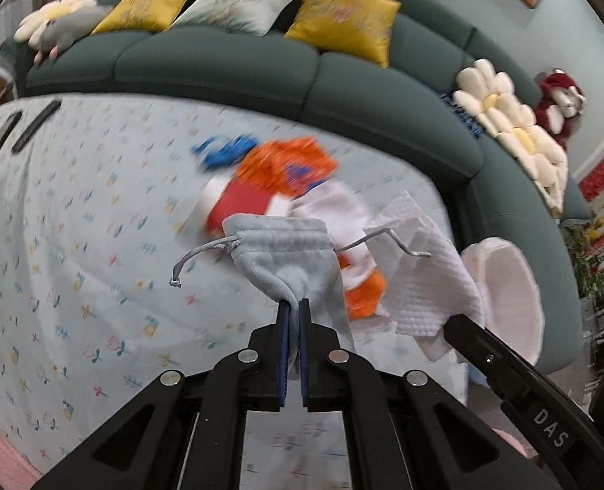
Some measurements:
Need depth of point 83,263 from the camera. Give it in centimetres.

19.2 centimetres

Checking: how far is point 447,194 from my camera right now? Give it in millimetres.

1036 millimetres

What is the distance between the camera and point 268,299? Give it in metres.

0.239 metres

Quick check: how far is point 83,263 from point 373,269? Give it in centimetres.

30.7 centimetres

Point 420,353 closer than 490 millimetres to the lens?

yes

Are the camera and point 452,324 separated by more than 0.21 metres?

no

